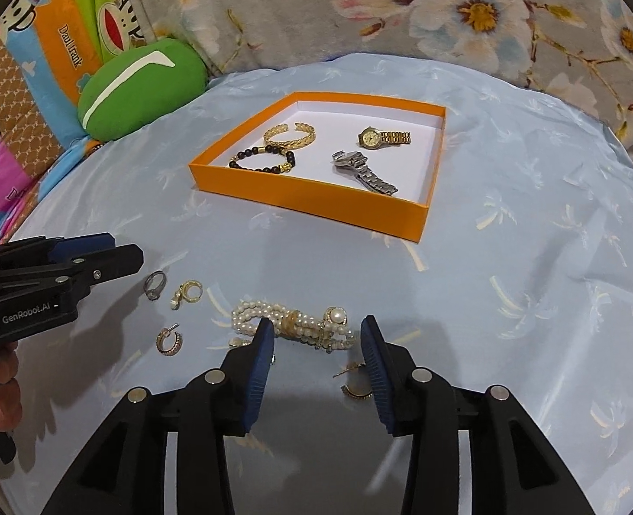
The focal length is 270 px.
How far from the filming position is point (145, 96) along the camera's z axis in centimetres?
43.4

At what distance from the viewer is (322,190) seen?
172mm

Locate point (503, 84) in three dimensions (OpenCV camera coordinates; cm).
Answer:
(30.4, -28.2, 28.9)

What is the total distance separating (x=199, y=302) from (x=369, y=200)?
4.86 inches

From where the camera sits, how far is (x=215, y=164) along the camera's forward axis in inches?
9.62

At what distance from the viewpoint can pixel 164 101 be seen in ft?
1.502

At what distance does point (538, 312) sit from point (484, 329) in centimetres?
4.2

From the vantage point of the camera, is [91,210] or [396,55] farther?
[396,55]

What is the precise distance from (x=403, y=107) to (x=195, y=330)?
0.317 meters

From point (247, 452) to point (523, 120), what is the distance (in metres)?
0.450

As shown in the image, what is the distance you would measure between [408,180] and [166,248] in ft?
0.680

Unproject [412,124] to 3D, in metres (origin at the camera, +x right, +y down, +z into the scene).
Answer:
(0.117, -0.162, 0.284)

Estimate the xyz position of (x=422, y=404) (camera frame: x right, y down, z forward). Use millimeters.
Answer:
(31, 43, 65)

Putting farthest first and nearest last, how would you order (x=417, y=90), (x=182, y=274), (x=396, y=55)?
(x=396, y=55), (x=417, y=90), (x=182, y=274)

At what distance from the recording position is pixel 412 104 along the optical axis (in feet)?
0.885

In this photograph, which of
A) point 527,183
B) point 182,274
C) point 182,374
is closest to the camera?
point 182,374

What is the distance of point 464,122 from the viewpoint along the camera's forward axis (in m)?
0.267

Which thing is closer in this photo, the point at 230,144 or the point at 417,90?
the point at 230,144

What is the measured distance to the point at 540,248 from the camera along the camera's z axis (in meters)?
0.151

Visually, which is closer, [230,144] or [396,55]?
[230,144]

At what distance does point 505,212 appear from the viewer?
179 millimetres

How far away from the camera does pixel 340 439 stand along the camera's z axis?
10.1 centimetres

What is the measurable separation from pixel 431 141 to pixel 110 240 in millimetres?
319
